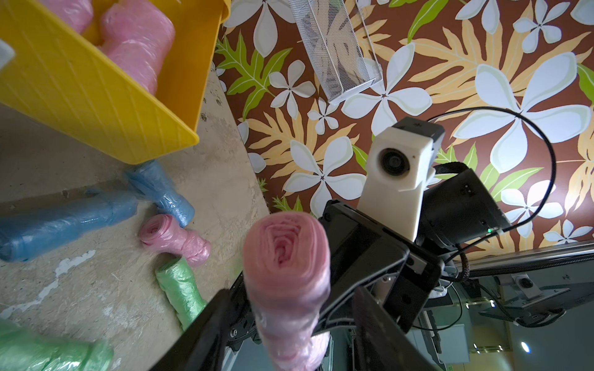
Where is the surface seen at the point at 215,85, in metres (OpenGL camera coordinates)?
(-0.216, 0.248, -0.566)

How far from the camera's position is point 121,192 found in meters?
0.248

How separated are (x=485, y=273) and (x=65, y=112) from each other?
872 mm

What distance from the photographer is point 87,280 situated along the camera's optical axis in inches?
8.78

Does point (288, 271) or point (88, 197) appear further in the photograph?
point (88, 197)

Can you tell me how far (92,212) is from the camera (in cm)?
21.3

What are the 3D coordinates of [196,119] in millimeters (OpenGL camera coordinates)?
(-69, 41, -145)

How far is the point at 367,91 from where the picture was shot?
0.576 m

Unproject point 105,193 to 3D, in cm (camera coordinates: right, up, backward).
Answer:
(-21.5, -1.2, -23.5)

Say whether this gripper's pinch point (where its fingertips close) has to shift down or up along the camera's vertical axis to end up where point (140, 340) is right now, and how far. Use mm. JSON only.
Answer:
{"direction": "down", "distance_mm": 131}

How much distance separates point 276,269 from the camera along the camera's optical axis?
2.90 inches

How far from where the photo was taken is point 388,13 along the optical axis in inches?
20.52

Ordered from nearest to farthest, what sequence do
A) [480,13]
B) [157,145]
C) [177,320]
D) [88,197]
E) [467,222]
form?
[157,145] → [467,222] → [88,197] → [177,320] → [480,13]

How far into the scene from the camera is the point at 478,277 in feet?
1.977

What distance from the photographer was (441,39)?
0.509m

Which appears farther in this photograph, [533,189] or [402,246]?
[533,189]

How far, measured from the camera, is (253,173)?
0.633 meters

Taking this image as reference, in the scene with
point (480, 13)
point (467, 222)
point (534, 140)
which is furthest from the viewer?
point (534, 140)

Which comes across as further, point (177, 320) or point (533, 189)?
point (533, 189)

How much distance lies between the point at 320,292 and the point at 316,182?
0.610 m

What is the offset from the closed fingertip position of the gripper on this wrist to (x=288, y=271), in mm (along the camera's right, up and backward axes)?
(-2, 21, 23)

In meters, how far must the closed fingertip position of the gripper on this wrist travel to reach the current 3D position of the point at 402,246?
0.095

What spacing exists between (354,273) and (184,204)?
291 millimetres

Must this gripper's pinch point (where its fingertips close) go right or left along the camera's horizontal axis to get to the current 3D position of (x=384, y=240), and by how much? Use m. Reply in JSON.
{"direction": "right", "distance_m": 0.066}

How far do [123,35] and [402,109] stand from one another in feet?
1.967

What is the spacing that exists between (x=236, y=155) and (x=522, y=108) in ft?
2.383

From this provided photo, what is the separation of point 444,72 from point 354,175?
1.080 ft
